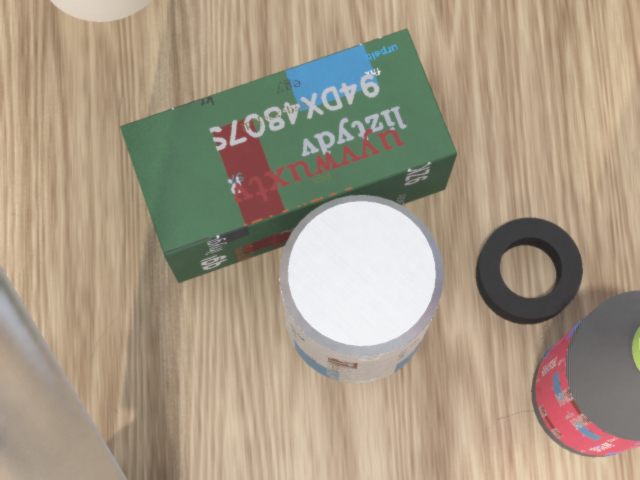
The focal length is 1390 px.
depth from camera for the point at (416, 322)
In centimeters, please. Just the number. -> 61.5
Estimate the distance between the camera and the point at (636, 466). In centimeters, please. Just the number. -> 70.9
What distance separates the box near (288, 152) from the camera? In centimeters, please. Just the number. -> 67.4
What depth does the camera see the can near (359, 287) at? In centimeters, please. Just the number. -> 61.8
Less than 60 centimeters between the lens and the point at (467, 117)? -> No.
